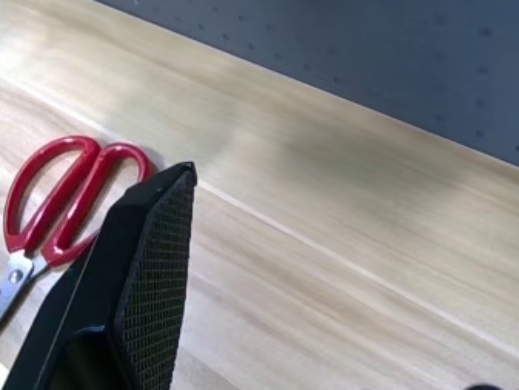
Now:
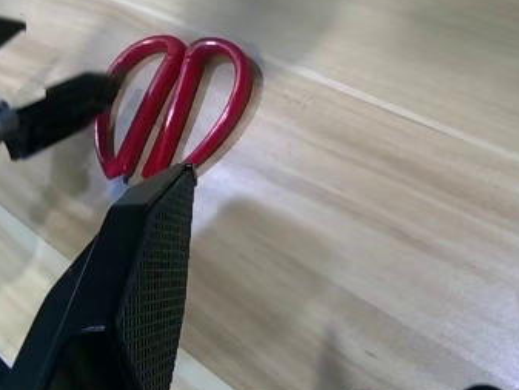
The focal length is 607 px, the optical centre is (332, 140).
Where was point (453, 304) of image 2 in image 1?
[285, 377]
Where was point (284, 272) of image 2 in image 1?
hidden
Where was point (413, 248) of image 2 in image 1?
[261, 331]
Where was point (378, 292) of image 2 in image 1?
[227, 364]
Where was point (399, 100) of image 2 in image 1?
[268, 211]
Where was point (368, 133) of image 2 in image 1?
[240, 234]
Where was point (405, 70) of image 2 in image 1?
[277, 188]
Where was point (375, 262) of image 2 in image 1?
[228, 340]
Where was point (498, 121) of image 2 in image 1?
[342, 235]
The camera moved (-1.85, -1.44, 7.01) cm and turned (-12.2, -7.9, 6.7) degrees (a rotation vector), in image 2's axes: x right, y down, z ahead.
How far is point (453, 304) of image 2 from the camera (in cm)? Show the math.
Same point in image 1: (285, 377)
Lens distortion: small
Corrected for the turn = (285, 377) rotated by (12.2, 7.9, -6.7) degrees = (388, 237)
Disparity in y = 237 - 304 = -67 px
Pixels from centre = 237 - 140 = 97 px
Depth = (focal length · move down - pixels from centre · move ahead) / disparity = (607 · (-1.44) - 97 · 7.01) / (-67) = (-874.08 - 679.97) / (-67) = -1554.05 / (-67) = 23.2 cm
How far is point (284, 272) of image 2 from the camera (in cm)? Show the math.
Same point in image 1: hidden, so can't triangulate
Depth by eye ≈ 26.0 cm
